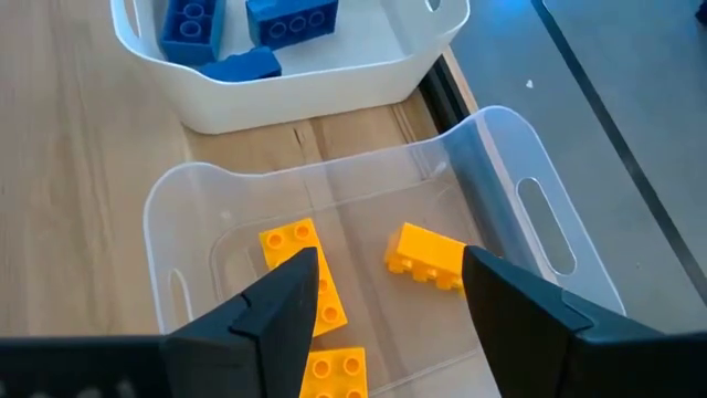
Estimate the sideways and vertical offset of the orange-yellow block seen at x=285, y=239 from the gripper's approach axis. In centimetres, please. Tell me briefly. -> Shift 5.3 cm left and 3.7 cm down.
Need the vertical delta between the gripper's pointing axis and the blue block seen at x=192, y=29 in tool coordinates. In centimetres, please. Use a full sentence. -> From the hand camera's perspective, the blue block seen at x=192, y=29 is offset from the gripper centerline by 8.0 cm up.
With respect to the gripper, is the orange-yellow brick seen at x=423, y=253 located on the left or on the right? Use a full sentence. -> In this image, the orange-yellow brick seen at x=423, y=253 sits on the gripper's right.
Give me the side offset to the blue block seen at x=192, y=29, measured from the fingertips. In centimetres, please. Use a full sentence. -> The lateral shift required before the jaws line up with the blue block seen at x=192, y=29 is 12.6 cm left.
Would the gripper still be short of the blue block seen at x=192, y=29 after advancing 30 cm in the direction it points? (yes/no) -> no
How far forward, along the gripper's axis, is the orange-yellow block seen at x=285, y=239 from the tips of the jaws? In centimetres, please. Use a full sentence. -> The axial distance from the jaws to the orange-yellow block seen at x=285, y=239 is 8.8 cm.
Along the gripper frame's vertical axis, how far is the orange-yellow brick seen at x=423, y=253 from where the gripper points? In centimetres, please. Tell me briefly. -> Move the gripper 4.6 cm down.
